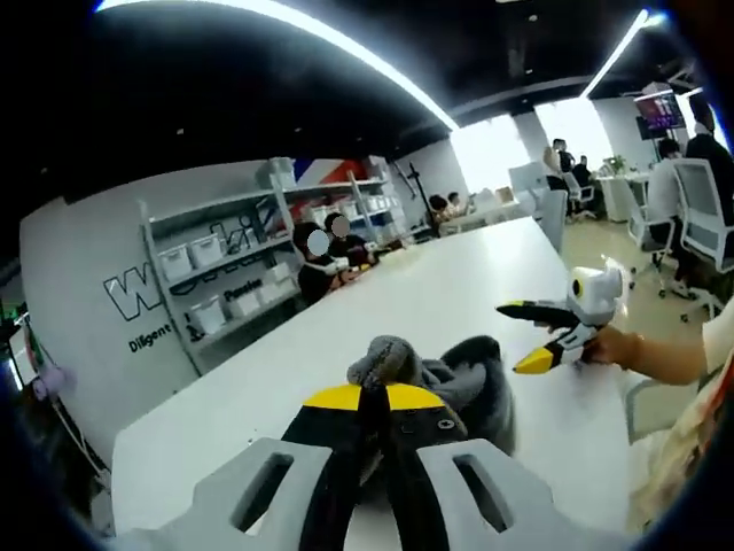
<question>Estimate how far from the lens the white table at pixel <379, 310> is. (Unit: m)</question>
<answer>0.867 m</answer>
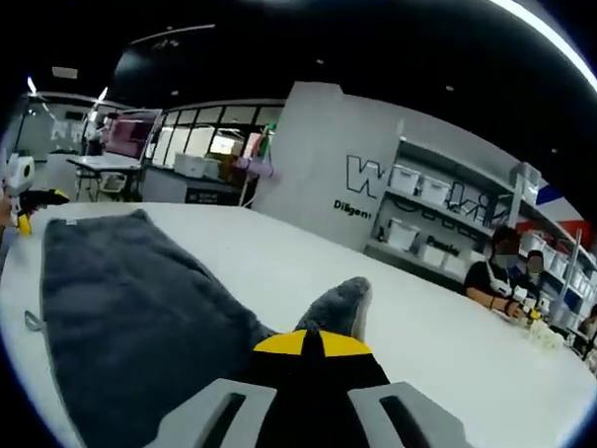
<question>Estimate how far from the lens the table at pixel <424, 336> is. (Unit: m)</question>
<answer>0.334 m</answer>
